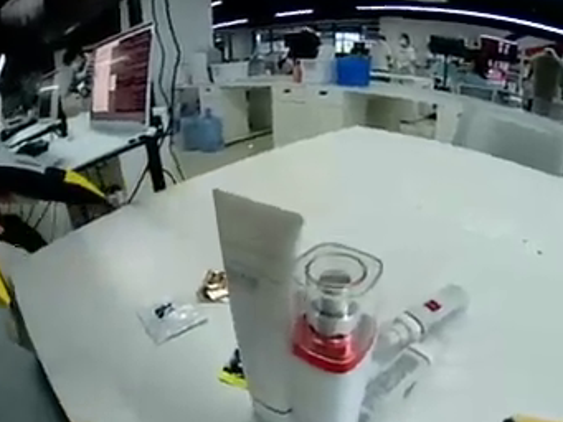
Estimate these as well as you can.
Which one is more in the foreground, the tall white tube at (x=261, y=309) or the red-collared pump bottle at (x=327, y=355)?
the red-collared pump bottle
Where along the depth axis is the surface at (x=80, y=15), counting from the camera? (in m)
~0.596 metres
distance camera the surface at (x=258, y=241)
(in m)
~0.168 metres
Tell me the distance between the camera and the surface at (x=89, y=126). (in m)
~0.865 metres
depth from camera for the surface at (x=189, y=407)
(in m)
~0.251 metres
